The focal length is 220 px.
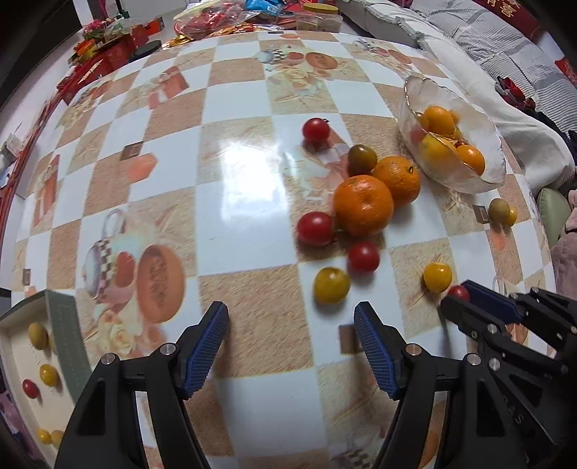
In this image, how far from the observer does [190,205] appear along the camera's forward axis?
14.5 centimetres

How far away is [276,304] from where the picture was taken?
131mm

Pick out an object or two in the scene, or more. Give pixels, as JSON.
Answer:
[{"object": "box", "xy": [16, 346]}]

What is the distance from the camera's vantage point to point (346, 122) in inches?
6.95

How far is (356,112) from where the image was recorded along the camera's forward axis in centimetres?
18.2

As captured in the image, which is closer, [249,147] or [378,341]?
[378,341]

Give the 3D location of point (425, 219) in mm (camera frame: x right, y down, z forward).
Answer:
(108, -22, 154)

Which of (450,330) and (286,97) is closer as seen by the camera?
(450,330)

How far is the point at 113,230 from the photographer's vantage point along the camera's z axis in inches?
5.37

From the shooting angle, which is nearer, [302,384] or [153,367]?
[153,367]

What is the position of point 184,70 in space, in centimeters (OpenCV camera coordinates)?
(-13.9, -22.9, 19.7)

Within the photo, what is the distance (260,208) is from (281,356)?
96 mm

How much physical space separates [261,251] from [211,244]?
0.03 meters

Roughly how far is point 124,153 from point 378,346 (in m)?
0.25

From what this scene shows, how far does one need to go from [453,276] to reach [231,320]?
16.7 cm

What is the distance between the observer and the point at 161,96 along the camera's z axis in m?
0.18

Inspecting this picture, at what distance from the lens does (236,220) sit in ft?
0.47

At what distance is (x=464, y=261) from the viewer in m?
0.15
